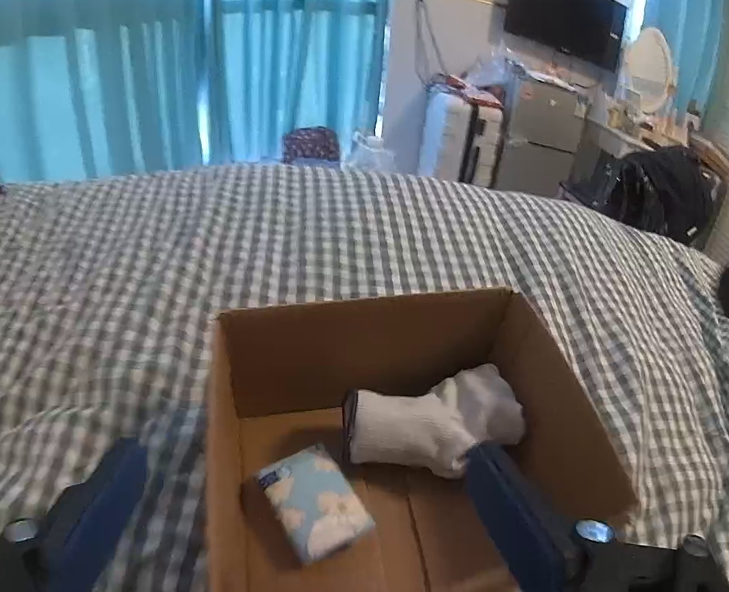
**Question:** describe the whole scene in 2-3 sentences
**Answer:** A gripper's dark blue jaws are at the bottom of the view, over an open cardboard box with a light blue floral packet and a white ribbed fabric item inside. The box sits on a bed with a grey and white checkered cover. Behind it are teal curtains, a white suitcase, a small grey fridge, a wall-mounted TV and a table with a round mirror.

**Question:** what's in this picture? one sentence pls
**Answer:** An open cardboard box on a checkered bedspread holds a blue floral packet and a white knitted glove or similar fabric item, with gripper jaws at the bottom of the frame.

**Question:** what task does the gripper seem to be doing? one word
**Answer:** Packing

**Question:** I want to know how far the surface at (602, 275) is from the camera. Round it. Answer in a sentence.
**Answer:** I'd say 0.48 m.

**Question:** For this image, is the camera closer to the bed at pixel (48, 296) or not, when compared with the cardboard box at pixel (562, 364)? Yes or no?
**Answer:** No.

